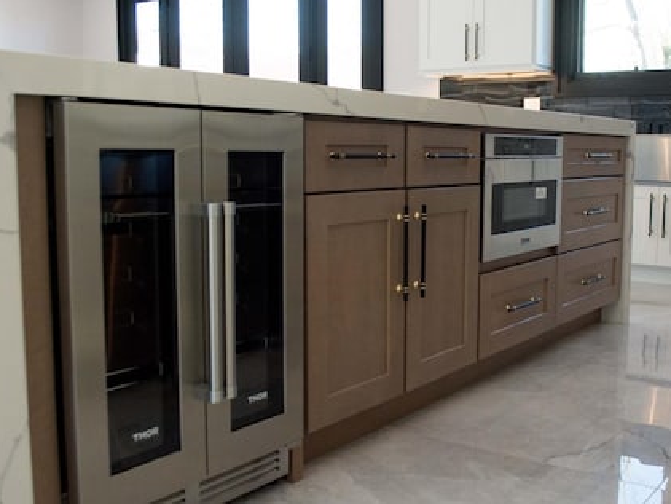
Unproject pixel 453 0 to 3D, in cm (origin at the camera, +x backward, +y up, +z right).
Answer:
(-555, 179, 84)

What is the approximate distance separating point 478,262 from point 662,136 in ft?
8.69

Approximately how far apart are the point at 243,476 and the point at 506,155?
1.48 m

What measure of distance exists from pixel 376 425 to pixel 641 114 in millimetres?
3746

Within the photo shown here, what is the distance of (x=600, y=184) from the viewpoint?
3515mm

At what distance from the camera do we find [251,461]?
1.85 metres

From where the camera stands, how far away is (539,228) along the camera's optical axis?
9.80 ft

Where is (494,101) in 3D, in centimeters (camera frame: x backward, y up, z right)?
(-587, 114, 120)

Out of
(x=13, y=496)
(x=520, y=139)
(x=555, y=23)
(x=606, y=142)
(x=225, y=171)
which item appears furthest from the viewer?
(x=555, y=23)

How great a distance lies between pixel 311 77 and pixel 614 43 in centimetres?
256

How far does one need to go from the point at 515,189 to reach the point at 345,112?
1062 mm

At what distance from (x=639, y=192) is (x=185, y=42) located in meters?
4.74

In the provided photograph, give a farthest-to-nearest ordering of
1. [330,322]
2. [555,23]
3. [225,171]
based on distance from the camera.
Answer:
1. [555,23]
2. [330,322]
3. [225,171]

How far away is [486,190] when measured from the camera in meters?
2.65

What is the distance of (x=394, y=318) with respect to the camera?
224 cm

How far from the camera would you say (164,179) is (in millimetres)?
1564

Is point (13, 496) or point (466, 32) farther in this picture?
point (466, 32)

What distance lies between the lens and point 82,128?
141 centimetres

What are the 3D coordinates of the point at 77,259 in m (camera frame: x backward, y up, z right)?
(-1.43, -0.01, -0.45)

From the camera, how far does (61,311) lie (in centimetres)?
145

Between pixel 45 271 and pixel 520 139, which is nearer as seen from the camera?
pixel 45 271

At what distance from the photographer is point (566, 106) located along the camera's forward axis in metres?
5.54

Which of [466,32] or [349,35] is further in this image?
[349,35]
